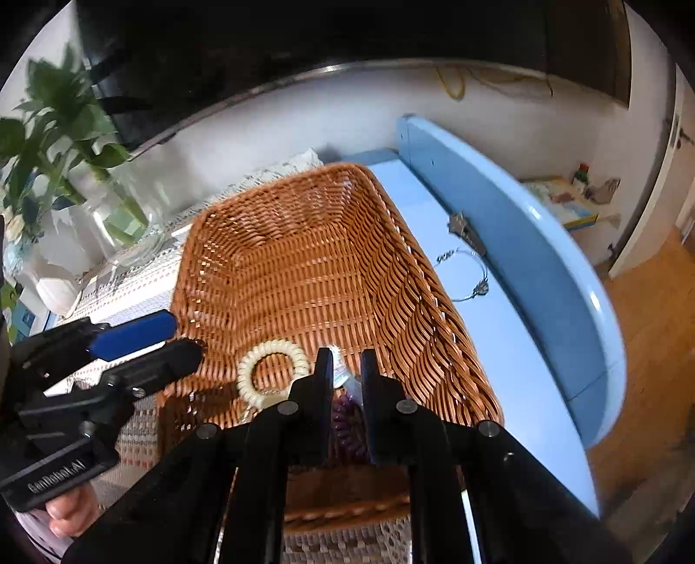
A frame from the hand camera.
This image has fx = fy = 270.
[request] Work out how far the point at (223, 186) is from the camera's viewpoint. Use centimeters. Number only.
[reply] 39.3
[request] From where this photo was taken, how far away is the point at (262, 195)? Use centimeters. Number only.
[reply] 25.9
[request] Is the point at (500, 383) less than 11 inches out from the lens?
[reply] Yes.
